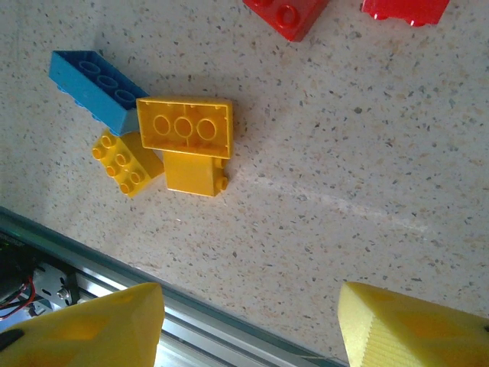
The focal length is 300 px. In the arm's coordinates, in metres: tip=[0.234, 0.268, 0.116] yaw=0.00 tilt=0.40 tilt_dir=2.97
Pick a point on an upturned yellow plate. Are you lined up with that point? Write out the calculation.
Upturned yellow plate: pixel (185, 126)
Where the gripper would land: (315, 181)
Offset right in the picture ≈ -0.077 m
Offset up in the picture ≈ 0.033 m
Picture right, in the arm's axes = (cos(yaw), sin(yaw)) = (cos(0.00), sin(0.00)) = (1.000, 0.000)
Picture up, in the arm's axes = (-sin(yaw), cos(yaw)) = (0.000, 1.000)
Move = offset right × picture right + offset up × picture up = -0.077 × (1.000, 0.000) + 0.033 × (0.000, 1.000) = (-0.077, 0.033) m
New position = tip + move = (0.234, 0.268) + (-0.077, 0.033) = (0.157, 0.301) m
Distance to move = √((-0.077)² + 0.033²) = 0.084 m
Lined up (within 0.02 m)? 0.084 ≥ 0.02, so no
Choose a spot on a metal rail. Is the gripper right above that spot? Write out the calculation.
Metal rail: pixel (115, 279)
Where the gripper would land: (315, 181)
Offset right in the picture ≈ -0.200 m
Offset up in the picture ≈ -0.141 m
Picture right, in the arm's axes = (cos(yaw), sin(yaw)) = (cos(0.00), sin(0.00)) = (1.000, 0.000)
Picture up, in the arm's axes = (-sin(yaw), cos(yaw)) = (0.000, 1.000)
Move = offset right × picture right + offset up × picture up = -0.200 × (1.000, 0.000) + (-0.141) × (0.000, 1.000) = (-0.200, -0.141) m
New position = tip + move = (0.234, 0.268) + (-0.200, -0.141) = (0.034, 0.127) m
Distance to move = √((-0.200)² + (-0.141)²) = 0.245 m
Lined up (within 0.02 m)? 0.245 ≥ 0.02, so no
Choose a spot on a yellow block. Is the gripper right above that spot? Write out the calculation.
Yellow block: pixel (195, 174)
Where the gripper would land: (315, 181)
Offset right in the picture ≈ -0.076 m
Offset up in the picture ≈ 0.000 m
Picture right, in the arm's axes = (cos(yaw), sin(yaw)) = (cos(0.00), sin(0.00)) = (1.000, 0.000)
Picture up, in the arm's axes = (-sin(yaw), cos(yaw)) = (0.000, 1.000)
Move = offset right × picture right + offset up × picture up = -0.076 × (1.000, 0.000) + 0.000 × (0.000, 1.000) = (-0.076, 0.000) m
New position = tip + move = (0.234, 0.268) + (-0.076, 0.000) = (0.158, 0.268) m
Distance to move = √((-0.076)² + 0.000²) = 0.076 m
Lined up (within 0.02 m)? 0.076 ≥ 0.02, so no
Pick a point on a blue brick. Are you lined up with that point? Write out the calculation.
Blue brick: pixel (95, 87)
Where the gripper would land: (315, 181)
Offset right in the picture ≈ -0.131 m
Offset up in the picture ≈ 0.056 m
Picture right, in the arm's axes = (cos(yaw), sin(yaw)) = (cos(0.00), sin(0.00)) = (1.000, 0.000)
Picture up, in the arm's axes = (-sin(yaw), cos(yaw)) = (0.000, 1.000)
Move = offset right × picture right + offset up × picture up = -0.131 × (1.000, 0.000) + 0.056 × (0.000, 1.000) = (-0.131, 0.056) m
New position = tip + move = (0.234, 0.268) + (-0.131, 0.056) = (0.103, 0.324) m
Distance to move = √((-0.131)² + 0.056²) = 0.142 m
Lined up (within 0.02 m)? 0.142 ≥ 0.02, so no
